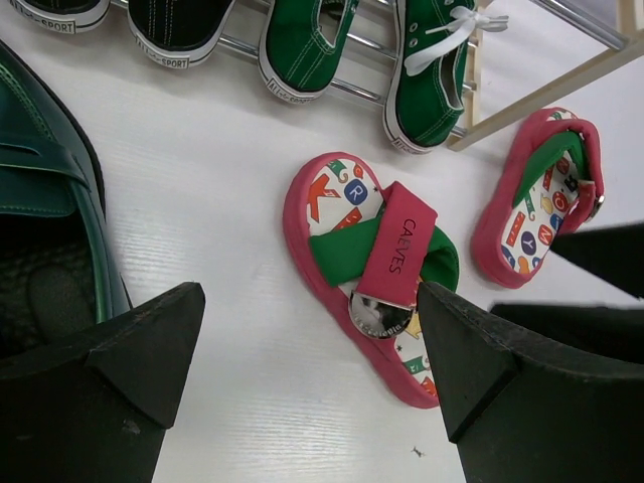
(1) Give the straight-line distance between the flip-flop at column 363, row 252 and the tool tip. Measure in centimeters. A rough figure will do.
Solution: about 18 cm
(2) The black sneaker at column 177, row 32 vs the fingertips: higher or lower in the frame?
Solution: higher
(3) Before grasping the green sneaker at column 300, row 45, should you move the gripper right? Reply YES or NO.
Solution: NO
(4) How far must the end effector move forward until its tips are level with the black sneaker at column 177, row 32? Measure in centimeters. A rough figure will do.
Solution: about 21 cm
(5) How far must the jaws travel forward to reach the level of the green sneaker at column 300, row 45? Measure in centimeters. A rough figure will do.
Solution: about 22 cm
